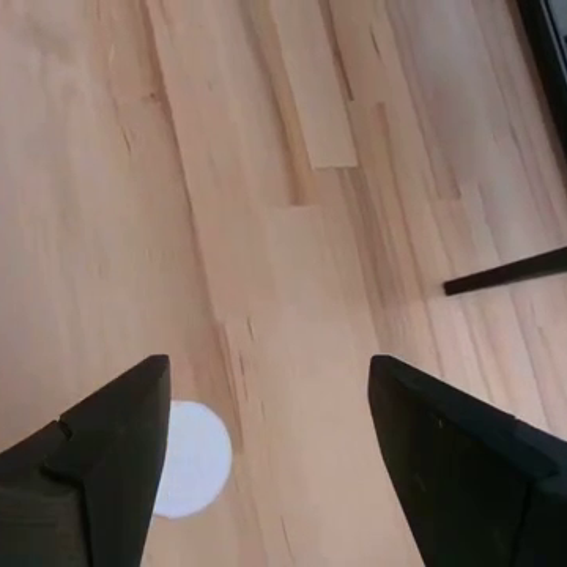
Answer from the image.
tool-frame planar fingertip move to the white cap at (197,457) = Left by 2.4 cm, down by 8.1 cm
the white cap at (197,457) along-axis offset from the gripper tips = 7.2 cm
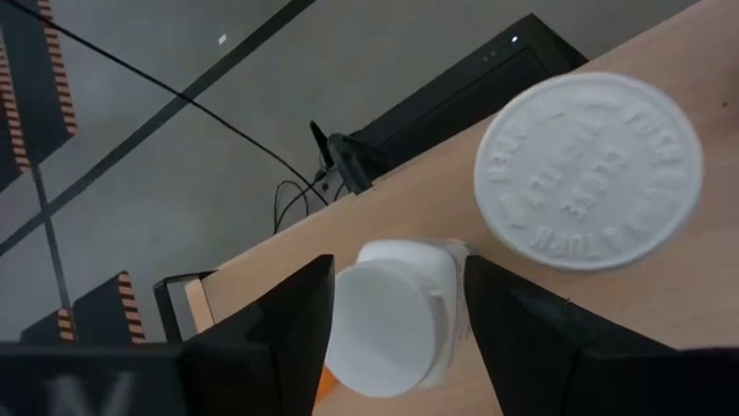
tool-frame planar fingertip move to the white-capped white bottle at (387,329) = Left by 0.6 cm, down by 1.2 cm
